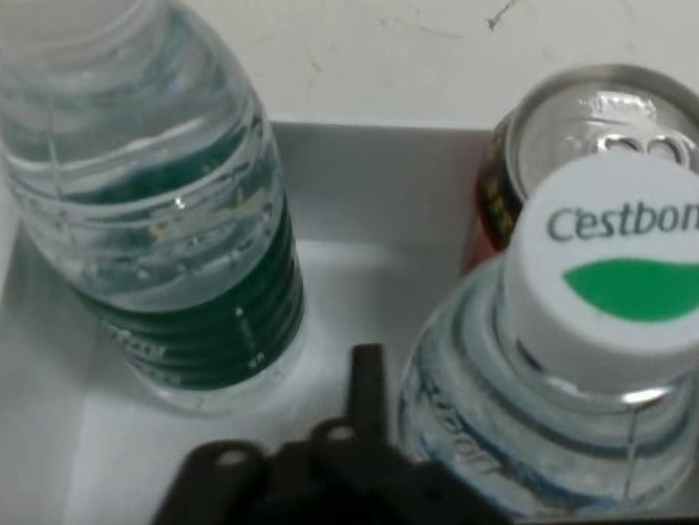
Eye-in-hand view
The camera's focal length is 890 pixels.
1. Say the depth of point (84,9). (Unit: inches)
5.9 inches
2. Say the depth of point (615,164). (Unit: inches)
4.9 inches
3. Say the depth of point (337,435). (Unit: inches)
5.7 inches
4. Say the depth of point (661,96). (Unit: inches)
8.4 inches
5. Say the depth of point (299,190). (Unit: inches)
11.7 inches
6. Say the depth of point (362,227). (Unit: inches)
12.5 inches
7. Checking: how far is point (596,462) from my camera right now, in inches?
5.8 inches
